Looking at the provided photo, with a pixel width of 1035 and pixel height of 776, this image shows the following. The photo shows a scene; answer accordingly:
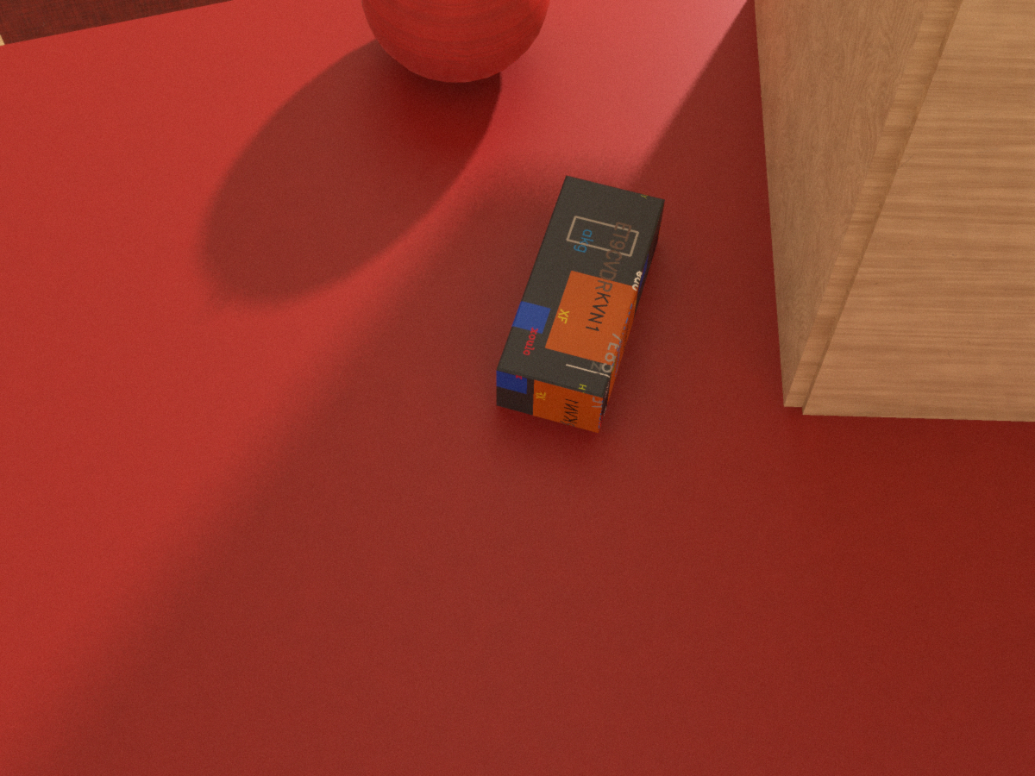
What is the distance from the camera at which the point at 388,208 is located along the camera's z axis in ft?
2.011

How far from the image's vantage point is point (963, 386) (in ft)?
1.780

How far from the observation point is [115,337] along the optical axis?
0.580 m

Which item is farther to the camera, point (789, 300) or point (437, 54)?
point (437, 54)

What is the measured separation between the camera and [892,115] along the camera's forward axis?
0.414 m

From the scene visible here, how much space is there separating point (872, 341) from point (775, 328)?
7.3 centimetres

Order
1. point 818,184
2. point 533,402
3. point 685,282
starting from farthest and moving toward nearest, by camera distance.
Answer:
1. point 685,282
2. point 533,402
3. point 818,184

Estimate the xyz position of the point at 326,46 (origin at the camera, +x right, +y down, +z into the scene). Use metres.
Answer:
(-0.088, -0.158, 0.658)

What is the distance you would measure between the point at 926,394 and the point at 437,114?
24.7 cm

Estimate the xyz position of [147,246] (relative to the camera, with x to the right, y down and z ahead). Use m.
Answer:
(-0.156, -0.060, 0.602)

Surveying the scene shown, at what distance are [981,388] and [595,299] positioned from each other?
15.1 cm

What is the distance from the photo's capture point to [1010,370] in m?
0.531

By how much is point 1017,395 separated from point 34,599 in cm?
37.8

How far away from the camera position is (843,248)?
472mm

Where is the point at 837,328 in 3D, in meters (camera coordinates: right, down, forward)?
(0.114, -0.021, 0.509)

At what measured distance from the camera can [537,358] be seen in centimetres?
54.2

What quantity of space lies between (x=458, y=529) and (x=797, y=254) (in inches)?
6.59

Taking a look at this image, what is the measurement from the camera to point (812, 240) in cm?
52.1

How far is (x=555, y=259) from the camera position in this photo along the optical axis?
0.565 meters

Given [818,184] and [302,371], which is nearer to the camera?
[818,184]

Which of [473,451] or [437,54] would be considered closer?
[473,451]

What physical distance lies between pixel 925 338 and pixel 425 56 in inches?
9.53

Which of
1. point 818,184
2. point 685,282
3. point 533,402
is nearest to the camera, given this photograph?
point 818,184
